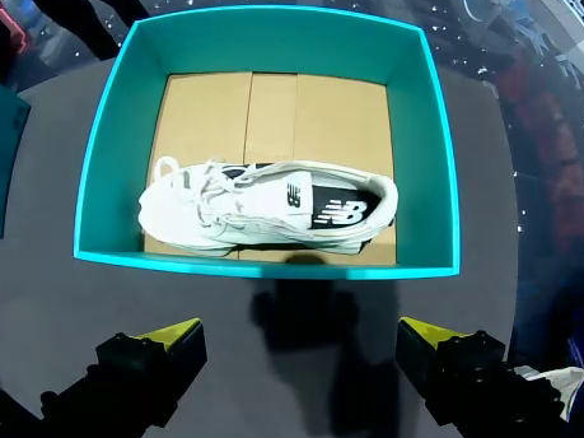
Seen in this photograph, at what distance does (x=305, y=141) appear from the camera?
1.195ft

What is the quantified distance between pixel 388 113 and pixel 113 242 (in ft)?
1.380

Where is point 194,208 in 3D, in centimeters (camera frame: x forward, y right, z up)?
(26.7, -10.1, 1.2)

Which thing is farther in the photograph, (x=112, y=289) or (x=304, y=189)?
(x=112, y=289)

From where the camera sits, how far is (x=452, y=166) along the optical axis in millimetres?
228

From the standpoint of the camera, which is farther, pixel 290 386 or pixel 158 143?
pixel 158 143

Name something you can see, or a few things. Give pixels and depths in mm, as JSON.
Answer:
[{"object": "white shoe", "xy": [269, 205], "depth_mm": 247}]

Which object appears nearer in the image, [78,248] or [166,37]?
[78,248]

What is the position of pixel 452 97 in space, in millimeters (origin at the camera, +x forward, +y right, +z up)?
(399, 294, 229)

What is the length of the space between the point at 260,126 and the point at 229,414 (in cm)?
41.9

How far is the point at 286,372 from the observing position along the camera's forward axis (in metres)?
0.324

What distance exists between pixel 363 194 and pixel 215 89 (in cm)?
26.8

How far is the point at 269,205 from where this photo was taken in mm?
247

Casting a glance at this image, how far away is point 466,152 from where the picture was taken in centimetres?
38.5

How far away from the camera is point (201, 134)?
14.09 inches

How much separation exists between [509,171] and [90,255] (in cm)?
64.4

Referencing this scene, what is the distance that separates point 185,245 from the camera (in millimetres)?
281

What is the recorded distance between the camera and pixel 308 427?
1.023 feet
